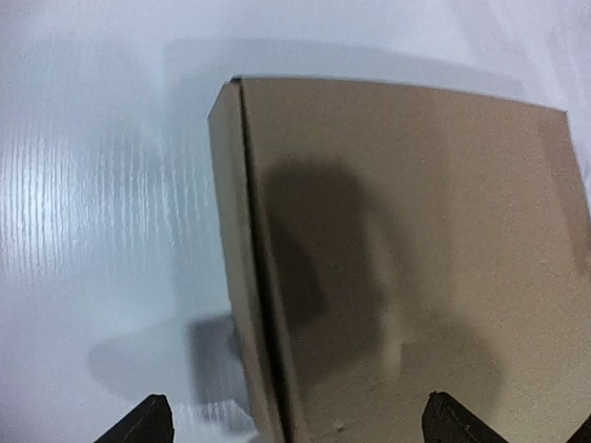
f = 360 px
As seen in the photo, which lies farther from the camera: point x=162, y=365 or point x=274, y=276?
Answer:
point x=162, y=365
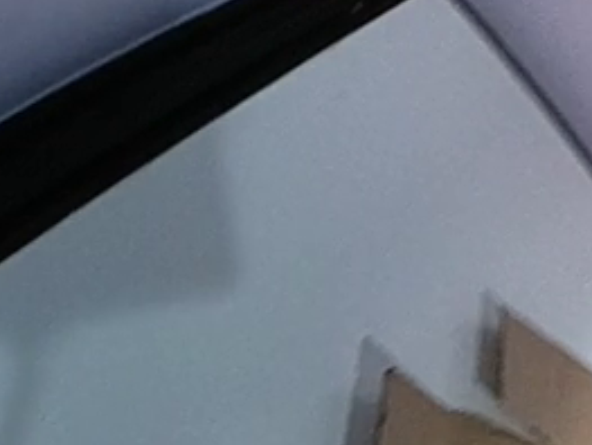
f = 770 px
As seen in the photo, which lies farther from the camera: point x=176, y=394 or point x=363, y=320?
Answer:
point x=363, y=320
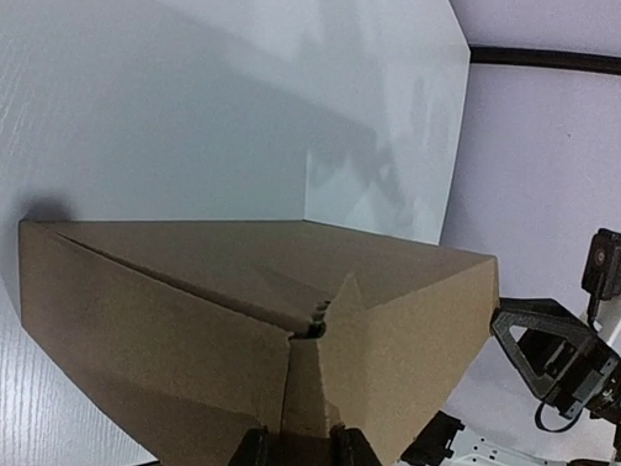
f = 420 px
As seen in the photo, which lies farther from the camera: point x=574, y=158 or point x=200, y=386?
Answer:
point x=574, y=158
